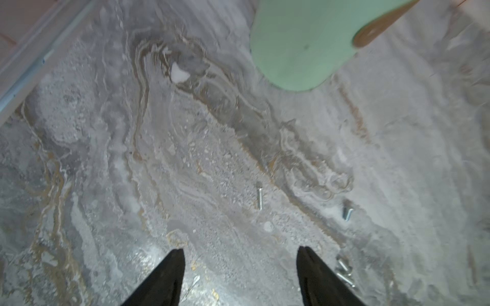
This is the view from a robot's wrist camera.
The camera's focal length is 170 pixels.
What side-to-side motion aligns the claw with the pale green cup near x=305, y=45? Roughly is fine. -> Right by 50 mm
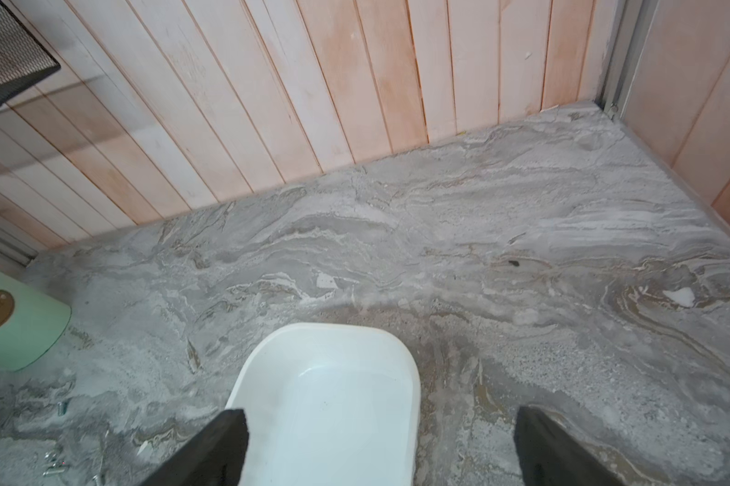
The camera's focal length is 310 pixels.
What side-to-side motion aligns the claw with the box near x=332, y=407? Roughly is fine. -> Left by 52 mm
